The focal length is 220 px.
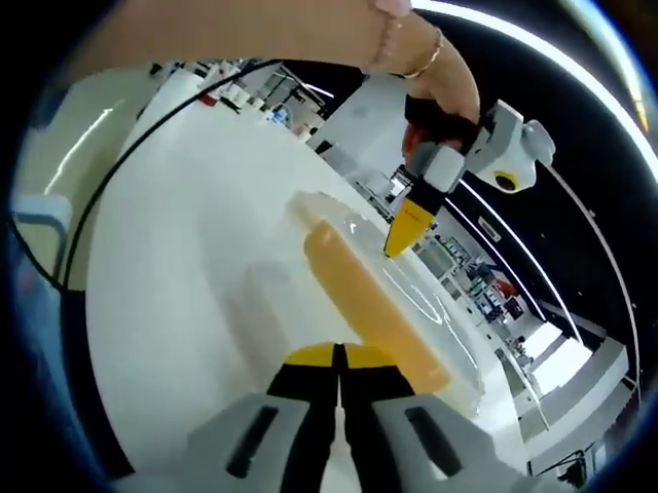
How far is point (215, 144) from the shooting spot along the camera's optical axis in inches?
13.63

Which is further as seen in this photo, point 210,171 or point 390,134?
point 390,134

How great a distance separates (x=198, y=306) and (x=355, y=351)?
0.113 m

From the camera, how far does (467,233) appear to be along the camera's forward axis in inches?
163.45

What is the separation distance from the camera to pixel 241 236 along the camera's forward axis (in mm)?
228

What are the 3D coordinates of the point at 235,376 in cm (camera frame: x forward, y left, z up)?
(11.1, 6.8, -8.3)

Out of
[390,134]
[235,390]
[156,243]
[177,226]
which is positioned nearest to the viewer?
[235,390]

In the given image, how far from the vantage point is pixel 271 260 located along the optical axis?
24.6 cm

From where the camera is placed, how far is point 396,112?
117.82 inches

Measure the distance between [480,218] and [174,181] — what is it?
4941mm

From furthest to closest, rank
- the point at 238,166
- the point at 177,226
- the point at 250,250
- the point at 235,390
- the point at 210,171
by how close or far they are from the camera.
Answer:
1. the point at 238,166
2. the point at 210,171
3. the point at 250,250
4. the point at 177,226
5. the point at 235,390

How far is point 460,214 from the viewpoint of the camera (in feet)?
13.543

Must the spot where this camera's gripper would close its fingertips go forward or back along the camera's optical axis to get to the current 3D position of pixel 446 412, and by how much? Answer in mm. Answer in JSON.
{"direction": "back", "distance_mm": 80}

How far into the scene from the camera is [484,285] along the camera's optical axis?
392.8 cm

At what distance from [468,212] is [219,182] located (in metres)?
4.819

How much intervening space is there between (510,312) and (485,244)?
5.561 ft

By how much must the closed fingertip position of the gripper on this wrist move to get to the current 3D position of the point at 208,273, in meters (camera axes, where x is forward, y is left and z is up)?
(0.027, 0.121, 0.035)

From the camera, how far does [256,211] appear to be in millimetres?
298

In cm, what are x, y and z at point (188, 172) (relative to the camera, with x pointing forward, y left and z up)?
(21.9, 19.8, 10.1)

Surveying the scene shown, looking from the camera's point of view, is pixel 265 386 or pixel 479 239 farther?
pixel 479 239

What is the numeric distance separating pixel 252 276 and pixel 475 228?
4.853 metres

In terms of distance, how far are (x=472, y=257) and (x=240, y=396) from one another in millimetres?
4975

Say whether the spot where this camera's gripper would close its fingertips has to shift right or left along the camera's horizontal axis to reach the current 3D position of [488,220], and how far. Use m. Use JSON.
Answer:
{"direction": "right", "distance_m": 3.148}

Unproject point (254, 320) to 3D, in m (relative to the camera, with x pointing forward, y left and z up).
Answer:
(0.161, 0.071, -0.059)

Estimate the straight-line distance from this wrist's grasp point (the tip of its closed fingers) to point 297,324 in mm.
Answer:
90

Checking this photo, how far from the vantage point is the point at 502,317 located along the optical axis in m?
3.683
